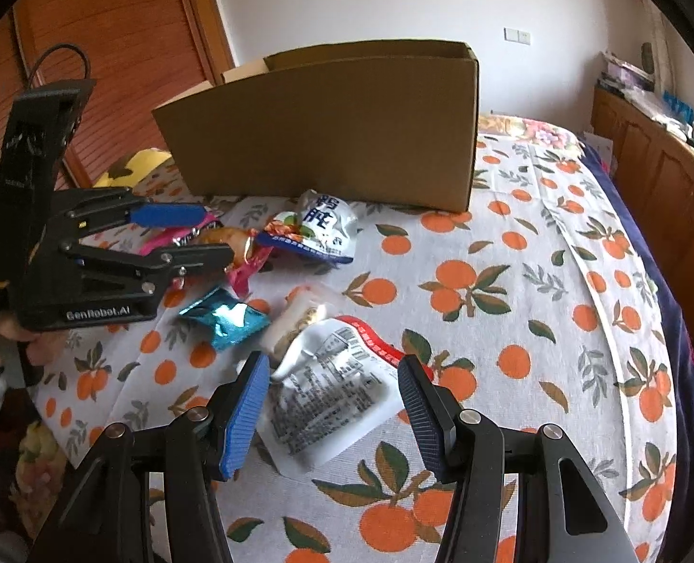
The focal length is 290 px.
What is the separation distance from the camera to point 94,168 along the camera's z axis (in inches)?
21.65

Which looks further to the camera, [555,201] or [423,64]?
[555,201]

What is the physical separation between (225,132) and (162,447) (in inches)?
9.73

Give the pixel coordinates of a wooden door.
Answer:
(101, 62)

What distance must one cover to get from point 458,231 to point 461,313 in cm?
7.4

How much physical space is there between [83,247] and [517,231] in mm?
287

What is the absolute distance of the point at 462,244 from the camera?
19.7 cm

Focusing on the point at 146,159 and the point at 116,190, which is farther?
the point at 146,159

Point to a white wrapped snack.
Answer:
[292, 319]

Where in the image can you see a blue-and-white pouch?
(321, 229)

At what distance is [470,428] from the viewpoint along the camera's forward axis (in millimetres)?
69

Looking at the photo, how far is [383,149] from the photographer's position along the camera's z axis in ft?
0.65

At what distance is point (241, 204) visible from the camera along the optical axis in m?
0.27

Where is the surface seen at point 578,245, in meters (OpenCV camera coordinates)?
(0.187, -0.029, 0.181)

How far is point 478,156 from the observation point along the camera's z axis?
0.922ft

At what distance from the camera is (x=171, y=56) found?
67.6 cm

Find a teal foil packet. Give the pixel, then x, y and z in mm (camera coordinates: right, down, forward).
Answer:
(226, 319), at (-71, 23, 164)

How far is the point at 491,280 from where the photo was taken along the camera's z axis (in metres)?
0.17

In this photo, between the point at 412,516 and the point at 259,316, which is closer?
the point at 412,516

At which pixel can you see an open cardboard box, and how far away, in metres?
(341,128), 0.193 metres

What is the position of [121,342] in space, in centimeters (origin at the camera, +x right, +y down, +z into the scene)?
(-17.8, 4.8, 17.9)

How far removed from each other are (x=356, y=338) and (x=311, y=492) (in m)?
0.08
